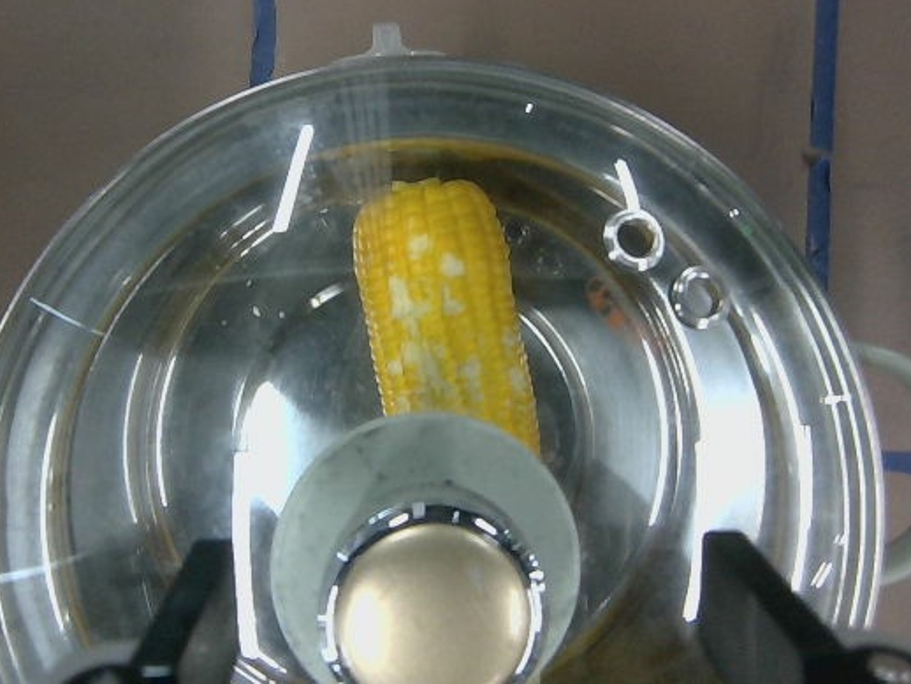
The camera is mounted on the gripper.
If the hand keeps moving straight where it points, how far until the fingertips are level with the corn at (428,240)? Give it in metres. 0.103 metres.
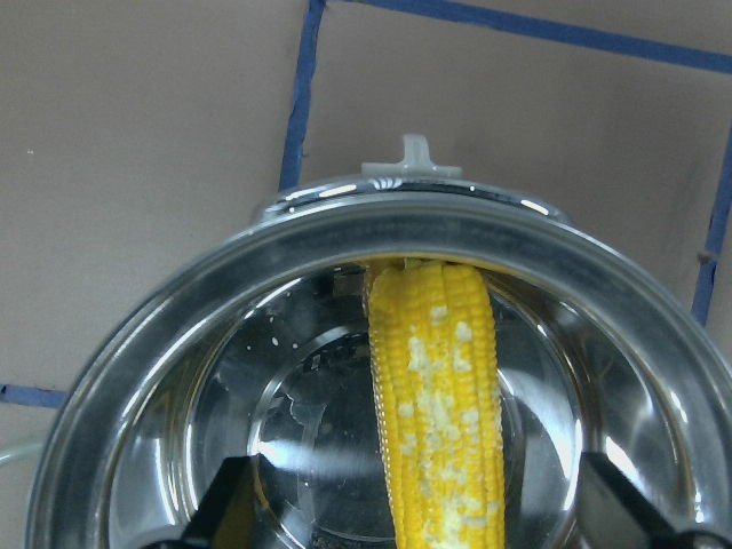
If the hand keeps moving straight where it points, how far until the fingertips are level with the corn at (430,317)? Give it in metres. 0.036 metres.
